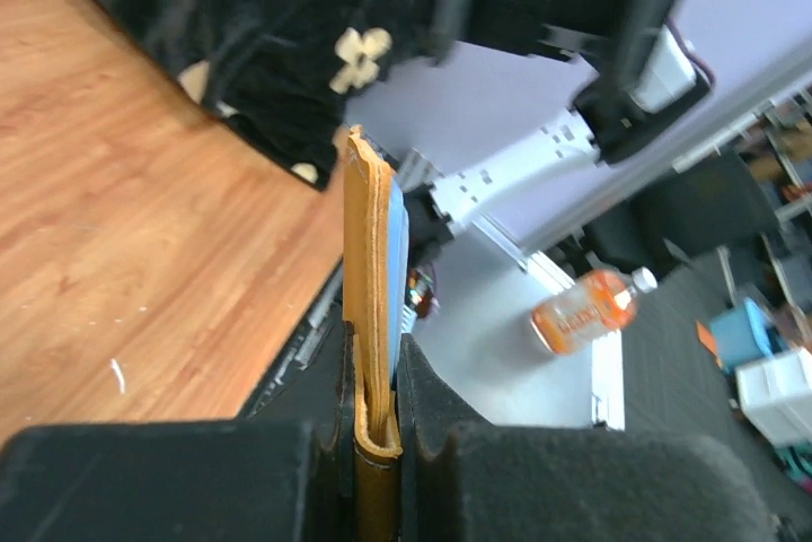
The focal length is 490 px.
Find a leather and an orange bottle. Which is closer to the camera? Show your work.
Leather: at (368, 473), depth ≈ 8.3 cm
Orange bottle: at (587, 311), depth ≈ 77.1 cm
Depths: 8.3 < 77.1
Closer to the camera: leather
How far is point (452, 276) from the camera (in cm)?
80.1
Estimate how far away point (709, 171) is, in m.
2.438
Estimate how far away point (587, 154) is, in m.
0.551
